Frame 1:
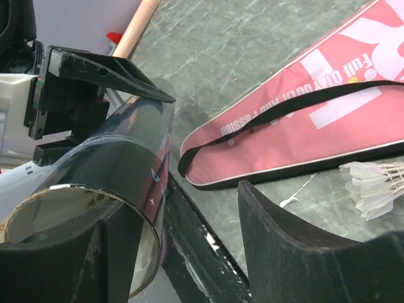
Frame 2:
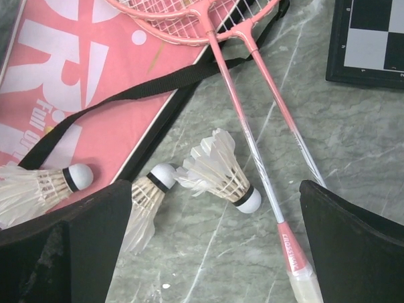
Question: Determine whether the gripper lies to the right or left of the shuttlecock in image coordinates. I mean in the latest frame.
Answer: Right.

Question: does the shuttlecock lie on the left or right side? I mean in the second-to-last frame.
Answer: Right.

